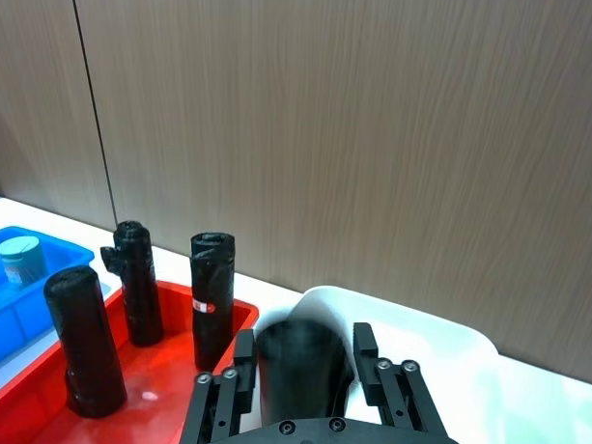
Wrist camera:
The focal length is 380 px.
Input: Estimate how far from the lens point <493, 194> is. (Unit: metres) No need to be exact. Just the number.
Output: 0.43
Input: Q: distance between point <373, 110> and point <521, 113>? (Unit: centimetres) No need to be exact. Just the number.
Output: 15
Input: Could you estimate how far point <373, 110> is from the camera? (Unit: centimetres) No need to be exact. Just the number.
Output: 44
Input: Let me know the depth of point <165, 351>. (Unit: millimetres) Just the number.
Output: 471
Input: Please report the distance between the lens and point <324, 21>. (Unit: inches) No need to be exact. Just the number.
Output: 17
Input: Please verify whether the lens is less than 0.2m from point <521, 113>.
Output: Nope.
